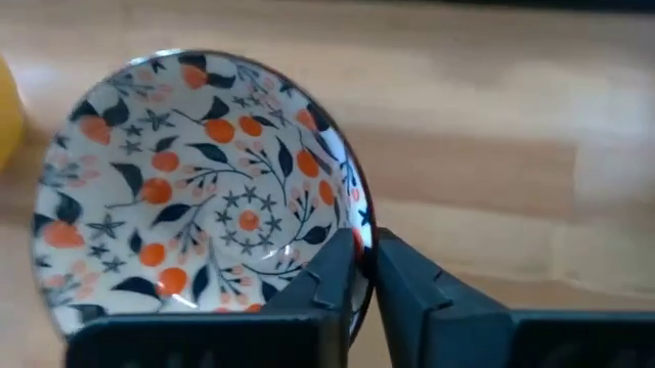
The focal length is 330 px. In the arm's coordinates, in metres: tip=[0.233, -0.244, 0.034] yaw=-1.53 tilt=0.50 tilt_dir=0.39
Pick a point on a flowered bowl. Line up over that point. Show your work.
Flowered bowl: pixel (203, 185)
Spot straight below the gripper: (375, 235)
Offset right in the picture ≈ -0.066 m
Offset up in the picture ≈ 0.021 m
Picture right, in the arm's axes = (cos(yaw), sin(yaw)) = (cos(-1.53), sin(-1.53)) = (0.041, -0.999)
Picture up, in the arm's axes = (-sin(yaw), cos(yaw)) = (0.999, 0.041)
Move = offset right × picture right + offset up × picture up = -0.066 × (0.041, -0.999) + 0.021 × (0.999, 0.041) = (0.018, 0.067) m
Target = tip + move = (0.233, -0.244) + (0.018, 0.067) = (0.251, -0.177) m
Length of the move = √(0.018² + 0.067²) = 0.069 m
Lined up before moving (within 0.02 m)? 0.069 ≥ 0.02, so no
